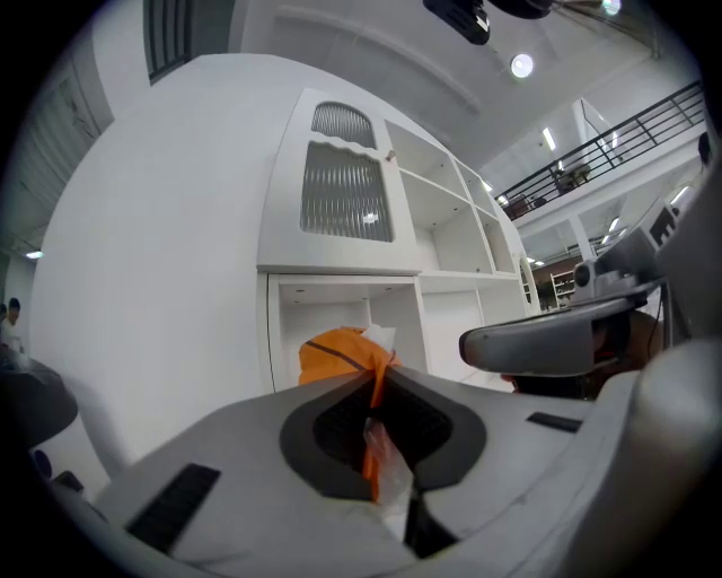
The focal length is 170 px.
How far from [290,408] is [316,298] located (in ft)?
1.07

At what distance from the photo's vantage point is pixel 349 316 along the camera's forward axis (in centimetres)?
49.1

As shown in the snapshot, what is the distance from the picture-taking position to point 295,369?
39.6 cm

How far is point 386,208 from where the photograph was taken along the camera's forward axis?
0.35 meters

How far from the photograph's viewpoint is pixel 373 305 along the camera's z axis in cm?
46.5

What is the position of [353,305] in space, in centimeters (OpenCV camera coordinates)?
(-3.4, 4.9, 50.1)

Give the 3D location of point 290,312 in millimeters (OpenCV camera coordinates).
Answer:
(-196, 61, 426)

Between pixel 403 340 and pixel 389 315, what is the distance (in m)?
0.07

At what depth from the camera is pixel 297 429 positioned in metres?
0.05

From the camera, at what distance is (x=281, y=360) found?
21.8 centimetres

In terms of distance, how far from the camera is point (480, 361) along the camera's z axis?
10.1cm

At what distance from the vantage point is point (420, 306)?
0.34 metres

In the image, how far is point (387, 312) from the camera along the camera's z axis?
41.7cm

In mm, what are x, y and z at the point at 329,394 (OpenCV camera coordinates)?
(-17, 51, 73)
